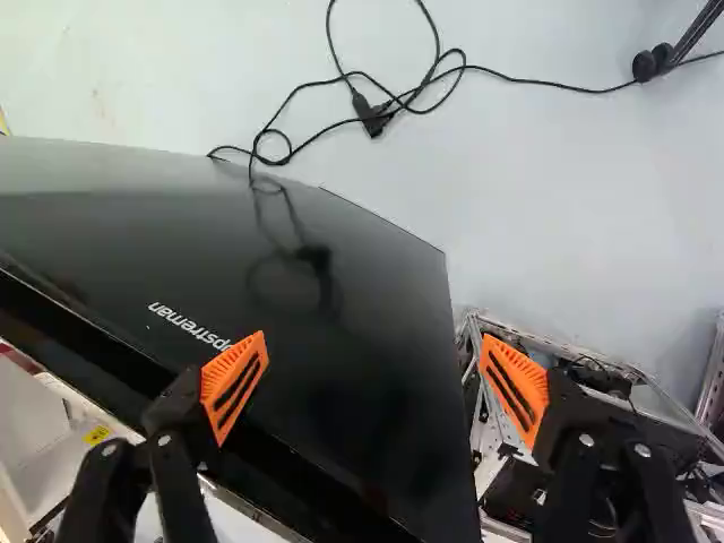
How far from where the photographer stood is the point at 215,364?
0.461 feet

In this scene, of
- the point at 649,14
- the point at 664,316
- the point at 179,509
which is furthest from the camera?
the point at 664,316

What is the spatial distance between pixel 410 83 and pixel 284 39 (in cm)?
39.7

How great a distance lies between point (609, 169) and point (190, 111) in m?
1.301

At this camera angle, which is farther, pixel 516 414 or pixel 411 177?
pixel 411 177

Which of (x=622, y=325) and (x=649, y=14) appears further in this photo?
(x=622, y=325)

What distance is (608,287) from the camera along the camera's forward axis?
0.805 meters

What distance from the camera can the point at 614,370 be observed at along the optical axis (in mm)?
793

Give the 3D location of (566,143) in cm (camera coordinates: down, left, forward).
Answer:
(-37.9, -52.3, 72.4)

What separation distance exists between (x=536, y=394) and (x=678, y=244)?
1006 millimetres

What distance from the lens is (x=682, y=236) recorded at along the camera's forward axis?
72.8cm

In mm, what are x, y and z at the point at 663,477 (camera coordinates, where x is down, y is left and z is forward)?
(67, -100, 88)

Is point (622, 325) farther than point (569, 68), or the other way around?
point (622, 325)

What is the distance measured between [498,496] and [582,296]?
653mm

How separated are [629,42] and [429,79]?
0.492 m

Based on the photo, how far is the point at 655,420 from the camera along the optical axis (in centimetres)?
56.4

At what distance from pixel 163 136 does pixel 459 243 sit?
1.104 meters

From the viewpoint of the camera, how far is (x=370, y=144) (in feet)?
2.706

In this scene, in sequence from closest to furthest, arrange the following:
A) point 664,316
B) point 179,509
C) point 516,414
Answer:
point 179,509 → point 516,414 → point 664,316

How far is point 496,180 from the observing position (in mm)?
785

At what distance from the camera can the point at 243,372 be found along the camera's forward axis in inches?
5.94

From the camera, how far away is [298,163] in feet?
2.913

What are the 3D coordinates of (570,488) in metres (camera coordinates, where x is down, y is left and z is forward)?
(0.068, -0.065, 0.087)
